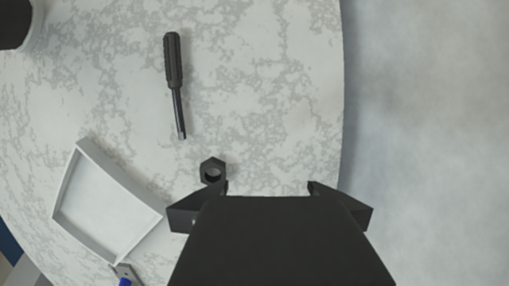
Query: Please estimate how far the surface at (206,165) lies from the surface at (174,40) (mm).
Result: 144 mm
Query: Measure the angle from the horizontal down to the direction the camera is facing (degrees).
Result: 68 degrees
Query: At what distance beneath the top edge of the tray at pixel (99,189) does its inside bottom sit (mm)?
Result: 23 mm
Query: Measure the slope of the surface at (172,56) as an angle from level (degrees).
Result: 9 degrees
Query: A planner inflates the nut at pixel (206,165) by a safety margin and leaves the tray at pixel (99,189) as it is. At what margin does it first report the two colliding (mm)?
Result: 73 mm
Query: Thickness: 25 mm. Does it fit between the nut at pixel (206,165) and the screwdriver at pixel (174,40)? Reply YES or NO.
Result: YES
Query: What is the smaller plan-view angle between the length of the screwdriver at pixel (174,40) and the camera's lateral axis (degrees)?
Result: 87 degrees
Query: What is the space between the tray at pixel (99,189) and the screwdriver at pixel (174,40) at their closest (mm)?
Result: 95 mm
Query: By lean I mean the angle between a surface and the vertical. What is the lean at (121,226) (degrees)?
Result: 90 degrees
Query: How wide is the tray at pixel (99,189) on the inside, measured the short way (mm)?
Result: 145 mm
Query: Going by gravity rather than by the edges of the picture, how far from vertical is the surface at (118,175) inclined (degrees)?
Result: 0 degrees
